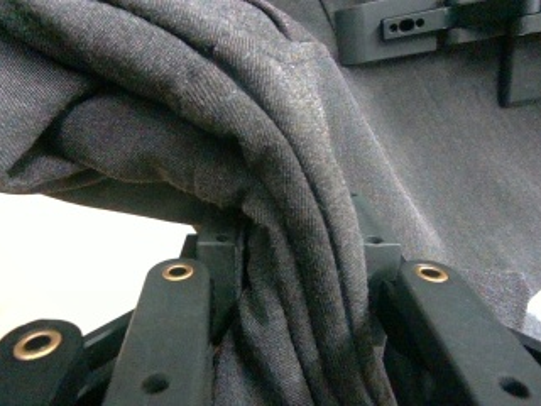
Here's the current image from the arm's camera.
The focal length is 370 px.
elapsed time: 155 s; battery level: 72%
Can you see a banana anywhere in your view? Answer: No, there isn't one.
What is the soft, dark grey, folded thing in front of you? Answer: A piece of grey fabric.
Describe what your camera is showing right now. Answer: Black gripper fingers with brass-coloured rings are around a bunched-up dark grey fabric, with a bright white surface visible on the left and another black mechanical part at the top right.
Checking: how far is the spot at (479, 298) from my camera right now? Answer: approx. 6.8 cm
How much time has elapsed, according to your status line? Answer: 155 s
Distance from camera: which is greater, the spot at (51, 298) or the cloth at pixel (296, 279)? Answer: the spot at (51, 298)
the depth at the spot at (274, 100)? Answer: approx. 7.0 cm
